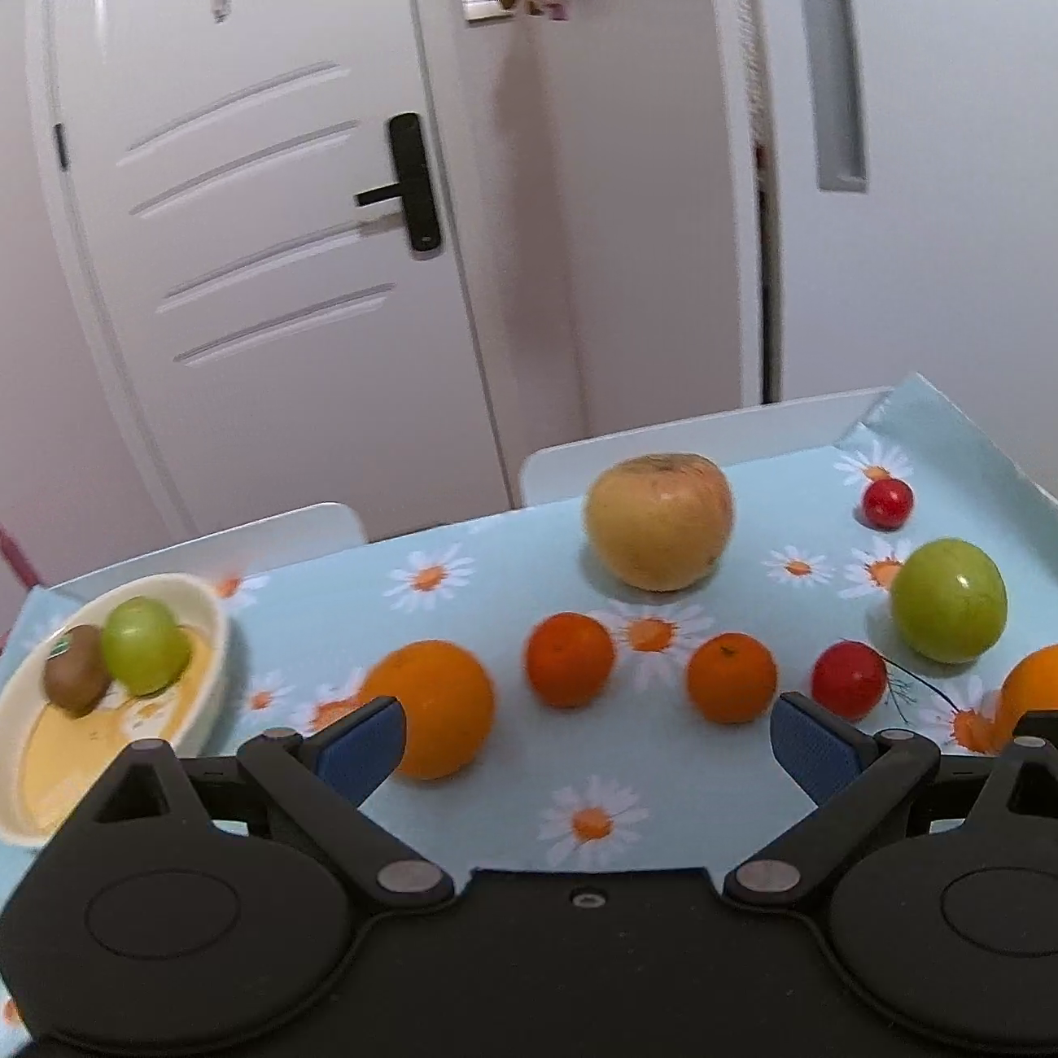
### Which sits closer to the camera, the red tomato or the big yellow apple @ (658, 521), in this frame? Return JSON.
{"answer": "red tomato"}

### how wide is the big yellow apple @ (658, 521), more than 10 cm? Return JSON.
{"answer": false}

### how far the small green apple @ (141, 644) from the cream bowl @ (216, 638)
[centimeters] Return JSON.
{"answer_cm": 5.0}

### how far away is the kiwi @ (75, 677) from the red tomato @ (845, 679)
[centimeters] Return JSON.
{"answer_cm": 40.1}

